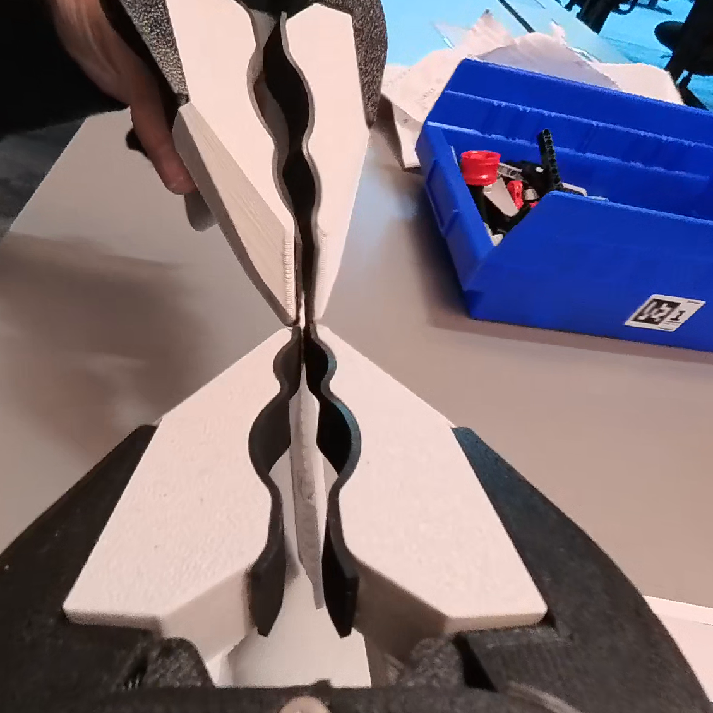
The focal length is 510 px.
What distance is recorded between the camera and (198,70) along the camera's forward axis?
0.454 ft

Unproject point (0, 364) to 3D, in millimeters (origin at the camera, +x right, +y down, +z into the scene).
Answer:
(-180, 4, 238)

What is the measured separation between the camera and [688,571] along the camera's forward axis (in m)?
0.27

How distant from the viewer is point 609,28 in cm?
464.2

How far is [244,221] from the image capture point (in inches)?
5.53

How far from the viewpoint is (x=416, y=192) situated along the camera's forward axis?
47.5 cm

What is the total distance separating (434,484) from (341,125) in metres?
0.12

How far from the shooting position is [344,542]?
0.07 m

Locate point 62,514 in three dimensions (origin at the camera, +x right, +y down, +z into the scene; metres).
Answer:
(-0.045, 0.024, 0.071)

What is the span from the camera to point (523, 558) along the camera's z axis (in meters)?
0.07

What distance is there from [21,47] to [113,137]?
0.719 ft

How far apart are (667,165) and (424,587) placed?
0.56 metres

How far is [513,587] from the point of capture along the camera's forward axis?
6.9 centimetres

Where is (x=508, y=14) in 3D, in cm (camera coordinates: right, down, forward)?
(27.5, -63.6, 101.2)

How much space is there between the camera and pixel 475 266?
32.7 cm
